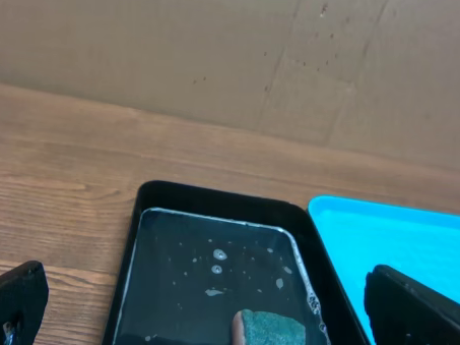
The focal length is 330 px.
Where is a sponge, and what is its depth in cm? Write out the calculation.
Pixel: (272, 328)
Opposite edges: (233, 327), (305, 327)
Size in pixels = 305 - 233 = 72 px
True size ≈ 5.5 cm
Distance from the camera = focal length · true size / size in pixels = 330 · 5.5 / 72 = 25.2 cm
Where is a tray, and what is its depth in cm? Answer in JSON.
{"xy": [216, 274], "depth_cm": 30.3}
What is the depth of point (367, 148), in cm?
66.6
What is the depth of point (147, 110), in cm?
60.5
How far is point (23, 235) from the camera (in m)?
0.299
